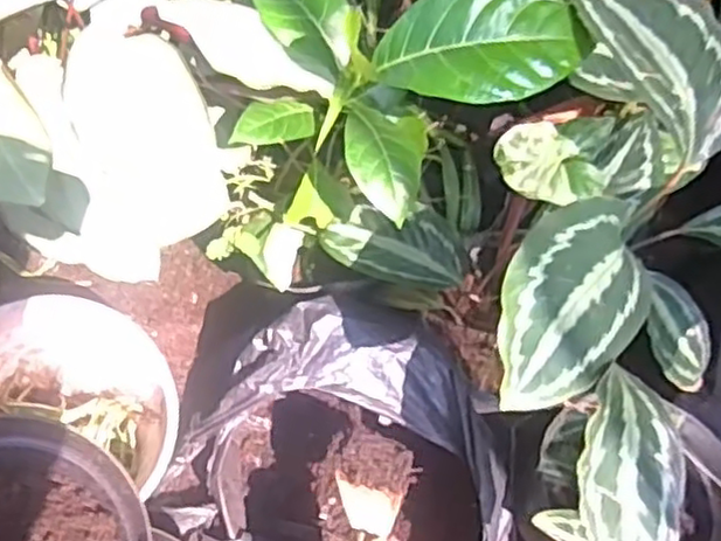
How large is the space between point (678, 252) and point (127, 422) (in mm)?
584

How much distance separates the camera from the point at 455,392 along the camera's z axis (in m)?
0.709

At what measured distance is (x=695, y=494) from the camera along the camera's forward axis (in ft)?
2.504

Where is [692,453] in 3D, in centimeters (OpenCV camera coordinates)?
(28.5, 16.7, 77.4)

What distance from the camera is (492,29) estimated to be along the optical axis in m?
0.603

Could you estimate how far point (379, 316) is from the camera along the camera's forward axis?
29.71 inches

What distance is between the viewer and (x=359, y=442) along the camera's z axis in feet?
2.163

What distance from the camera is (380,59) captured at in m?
0.616

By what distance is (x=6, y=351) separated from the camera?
659 mm

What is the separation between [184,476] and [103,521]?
1.030ft

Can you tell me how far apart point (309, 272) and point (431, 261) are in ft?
0.452

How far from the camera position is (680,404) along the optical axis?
2.590 feet

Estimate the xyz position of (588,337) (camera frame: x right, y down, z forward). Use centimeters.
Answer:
(14.0, 4.5, 54.8)

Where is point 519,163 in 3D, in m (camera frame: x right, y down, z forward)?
(0.117, -0.084, 0.665)

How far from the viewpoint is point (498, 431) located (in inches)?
30.83

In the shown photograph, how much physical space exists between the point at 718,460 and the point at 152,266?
20.75 inches
